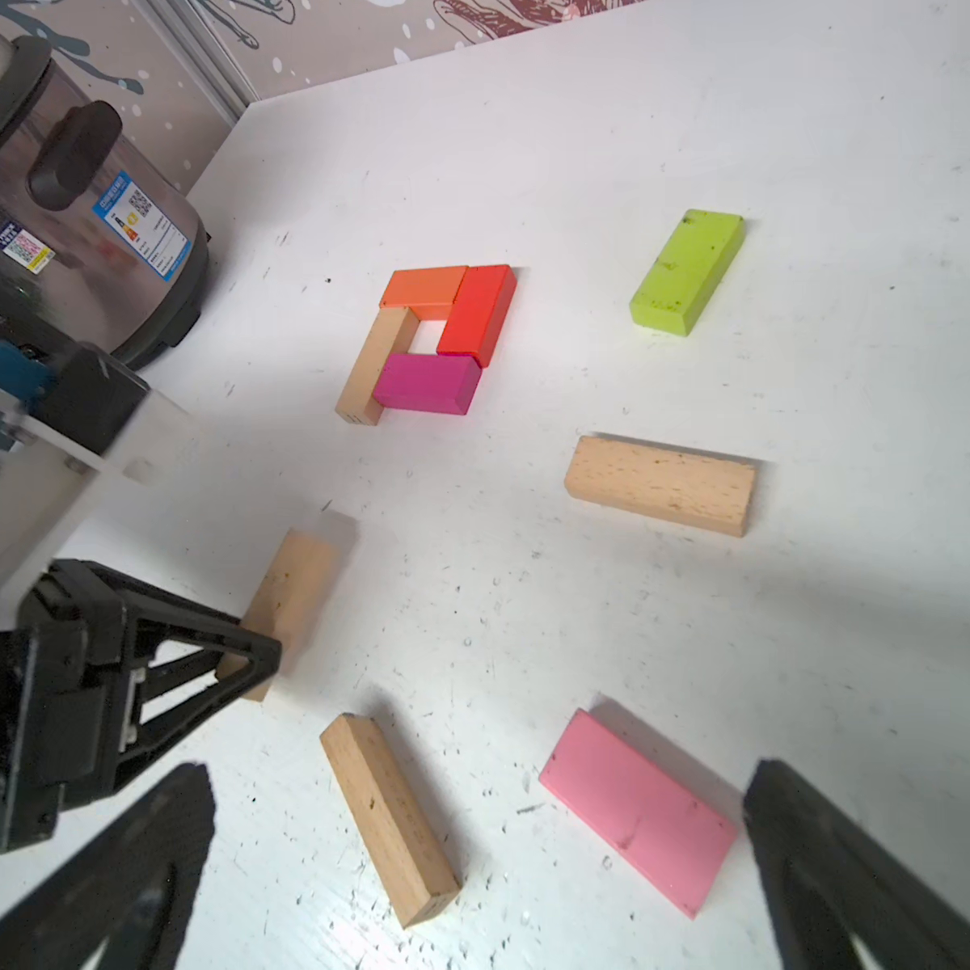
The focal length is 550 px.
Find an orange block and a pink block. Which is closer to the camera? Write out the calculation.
Orange block: at (422, 291), depth ≈ 34.8 cm
Pink block: at (659, 826), depth ≈ 17.7 cm
Compare the depths: 17.7 < 34.8
Answer: pink block
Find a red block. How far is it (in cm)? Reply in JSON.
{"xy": [470, 335], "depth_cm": 31.2}
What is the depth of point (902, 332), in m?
0.23
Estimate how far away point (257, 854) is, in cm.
24.9
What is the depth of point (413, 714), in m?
0.24
